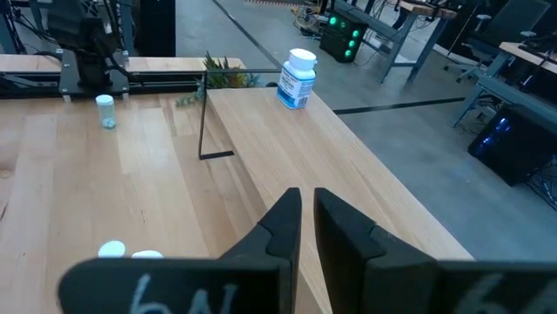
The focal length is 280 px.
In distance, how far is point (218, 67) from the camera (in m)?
0.622

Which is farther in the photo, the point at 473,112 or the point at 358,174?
the point at 473,112

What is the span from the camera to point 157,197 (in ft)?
1.478

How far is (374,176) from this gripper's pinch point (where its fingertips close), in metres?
0.288

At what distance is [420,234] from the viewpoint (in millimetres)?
314

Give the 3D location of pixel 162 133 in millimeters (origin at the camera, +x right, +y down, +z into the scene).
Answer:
(-234, -41, 568)

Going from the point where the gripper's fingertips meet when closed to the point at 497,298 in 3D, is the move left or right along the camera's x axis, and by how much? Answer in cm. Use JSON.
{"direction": "right", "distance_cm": 1.7}

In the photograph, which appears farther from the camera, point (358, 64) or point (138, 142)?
point (358, 64)

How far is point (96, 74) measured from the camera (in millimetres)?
580

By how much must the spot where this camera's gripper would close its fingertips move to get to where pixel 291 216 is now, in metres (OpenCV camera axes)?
(-0.007, -0.001, -0.029)

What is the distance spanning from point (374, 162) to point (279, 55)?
123.59 inches

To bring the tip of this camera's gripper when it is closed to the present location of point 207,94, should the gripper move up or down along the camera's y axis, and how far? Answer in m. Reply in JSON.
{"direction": "up", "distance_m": 0.113}

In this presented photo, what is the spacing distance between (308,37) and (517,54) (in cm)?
241.8

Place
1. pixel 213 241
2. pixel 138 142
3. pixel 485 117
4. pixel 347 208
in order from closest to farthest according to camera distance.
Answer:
pixel 347 208 → pixel 213 241 → pixel 138 142 → pixel 485 117

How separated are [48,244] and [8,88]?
0.377 metres

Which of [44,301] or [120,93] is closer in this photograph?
[44,301]

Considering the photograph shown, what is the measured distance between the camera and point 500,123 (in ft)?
8.104

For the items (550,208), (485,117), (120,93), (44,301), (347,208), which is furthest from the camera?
(485,117)

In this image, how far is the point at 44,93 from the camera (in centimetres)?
56.3

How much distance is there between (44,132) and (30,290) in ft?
0.987

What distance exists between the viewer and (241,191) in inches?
19.71

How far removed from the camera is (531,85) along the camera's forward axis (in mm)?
2519

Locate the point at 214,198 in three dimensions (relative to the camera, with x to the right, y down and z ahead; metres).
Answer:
(-0.107, 0.074, 0.476)

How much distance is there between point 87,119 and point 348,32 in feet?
11.178

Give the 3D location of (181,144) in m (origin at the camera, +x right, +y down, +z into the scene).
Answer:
(-0.191, -0.020, 0.558)

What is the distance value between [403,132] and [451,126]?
724mm

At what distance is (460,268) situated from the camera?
35 millimetres
